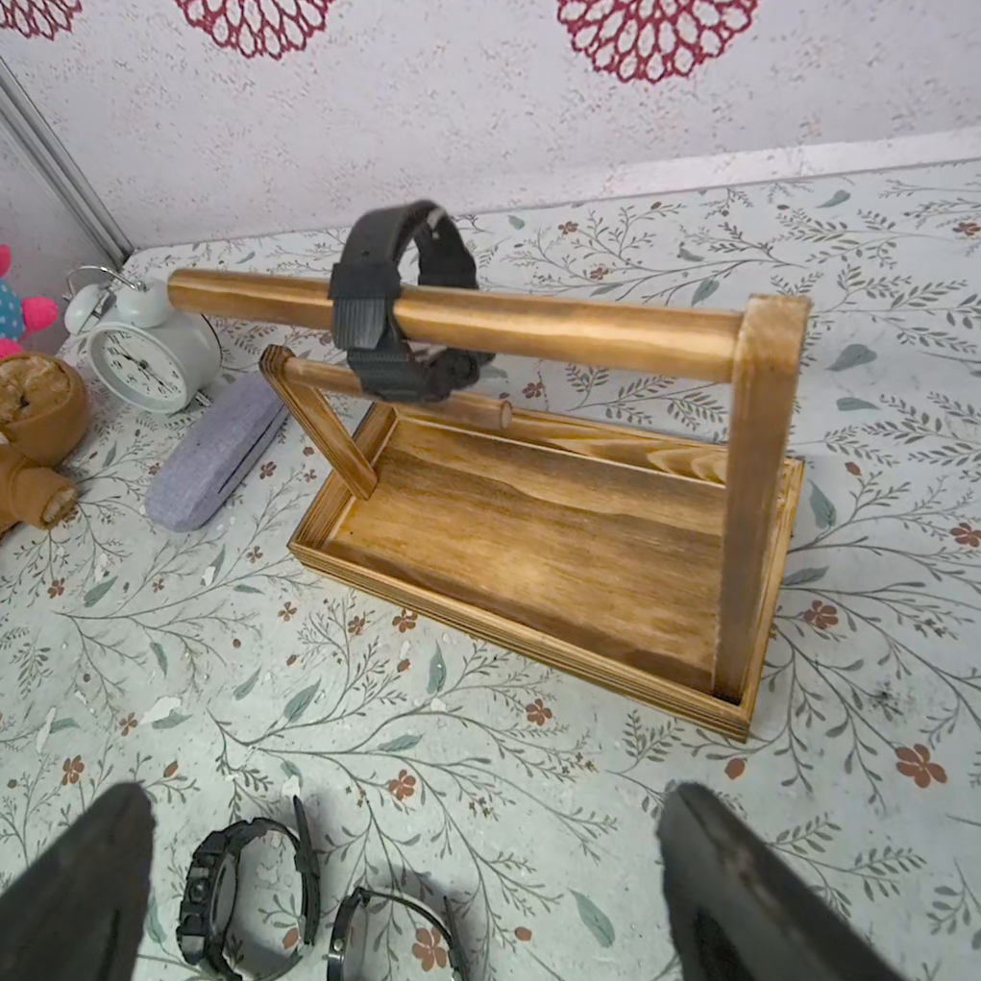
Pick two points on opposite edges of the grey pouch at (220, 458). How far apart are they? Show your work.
Physical span ~ 6.0 cm
Endpoints: (187, 432), (243, 476)
Span in the image = sqrt((243 - 187)**2 + (476 - 432)**2) = 71 px
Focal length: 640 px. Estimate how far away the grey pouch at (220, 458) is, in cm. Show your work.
Depth = focal length * physical span / span in the image = 640 * 6.0 / 71 = 54.1 cm
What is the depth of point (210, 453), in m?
0.54
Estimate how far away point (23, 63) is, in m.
0.76
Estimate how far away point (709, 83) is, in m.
0.55
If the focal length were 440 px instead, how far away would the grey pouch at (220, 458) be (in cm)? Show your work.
Depth = focal length * physical span / span in the image = 440 * 6.0 / 71 = 37.2 cm
